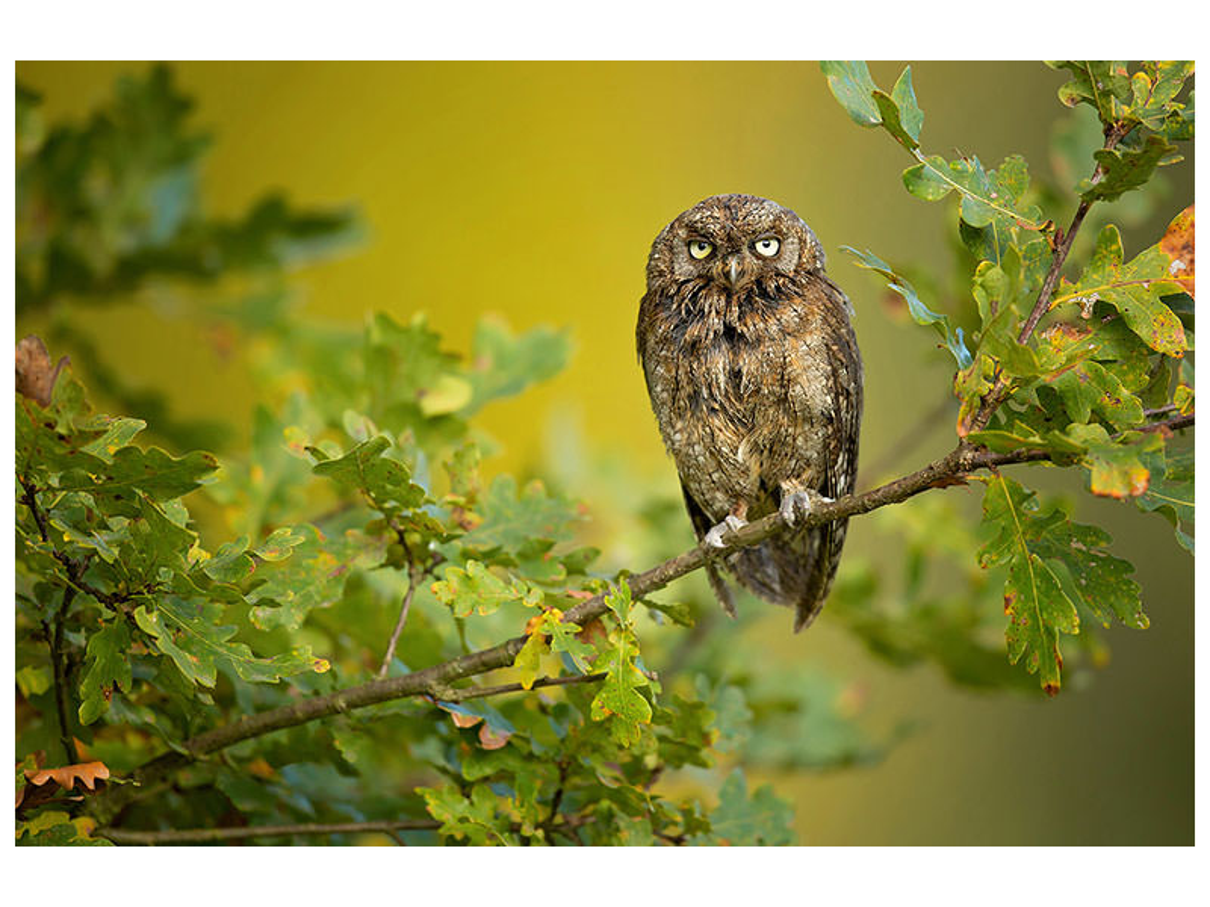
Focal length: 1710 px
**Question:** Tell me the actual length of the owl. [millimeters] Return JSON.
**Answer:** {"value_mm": 190}

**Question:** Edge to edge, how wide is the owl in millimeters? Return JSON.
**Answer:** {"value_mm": 90}

